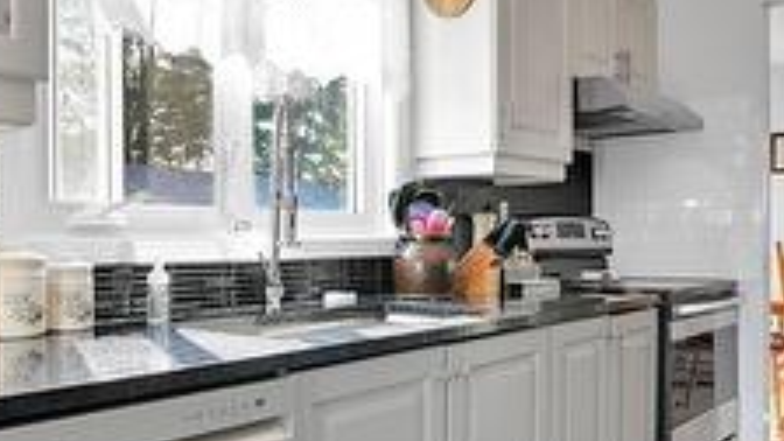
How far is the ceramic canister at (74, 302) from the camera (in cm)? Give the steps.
Endpoints: (71, 261), (71, 333)
True span ≈ 14.7 cm
Apparent span = 333 - 261 = 72 px
Focal length ≈ 820 px
Distance from the camera = focal length × true span / apparent span = 820 × 14.7 / 72 = 167.4 cm
